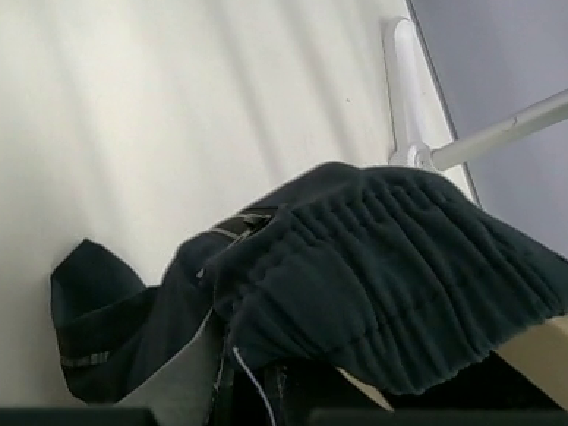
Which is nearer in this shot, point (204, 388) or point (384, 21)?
point (204, 388)

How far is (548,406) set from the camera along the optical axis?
0.099 metres

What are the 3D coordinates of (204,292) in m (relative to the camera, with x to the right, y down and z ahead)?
(-0.016, 0.016, 0.114)

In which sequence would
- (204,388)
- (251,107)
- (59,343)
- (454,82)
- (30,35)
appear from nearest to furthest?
(204,388) < (59,343) < (30,35) < (251,107) < (454,82)

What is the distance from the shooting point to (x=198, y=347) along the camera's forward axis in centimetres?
10.3

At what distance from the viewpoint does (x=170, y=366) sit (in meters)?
0.095

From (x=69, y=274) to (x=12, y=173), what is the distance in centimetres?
8.3

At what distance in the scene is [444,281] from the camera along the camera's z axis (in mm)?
95

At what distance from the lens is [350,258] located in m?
0.099

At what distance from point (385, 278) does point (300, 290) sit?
0.014m

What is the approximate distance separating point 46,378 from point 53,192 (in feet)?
0.433

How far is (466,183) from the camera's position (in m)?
0.710

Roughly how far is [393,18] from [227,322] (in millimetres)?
675

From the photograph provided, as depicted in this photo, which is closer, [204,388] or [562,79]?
[204,388]

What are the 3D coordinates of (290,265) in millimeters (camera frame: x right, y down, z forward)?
(1, 9, 99)

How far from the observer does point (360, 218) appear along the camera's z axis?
103 millimetres

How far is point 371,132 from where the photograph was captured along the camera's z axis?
2.066 ft

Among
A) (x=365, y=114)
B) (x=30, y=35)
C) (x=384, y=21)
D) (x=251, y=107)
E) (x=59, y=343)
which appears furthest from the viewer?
(x=384, y=21)

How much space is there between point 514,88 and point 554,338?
705 mm

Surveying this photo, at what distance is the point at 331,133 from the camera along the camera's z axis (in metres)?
0.594

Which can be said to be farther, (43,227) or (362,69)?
(362,69)

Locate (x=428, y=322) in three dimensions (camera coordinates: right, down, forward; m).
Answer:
(0.023, 0.018, 0.092)

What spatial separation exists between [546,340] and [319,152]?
48.5 centimetres
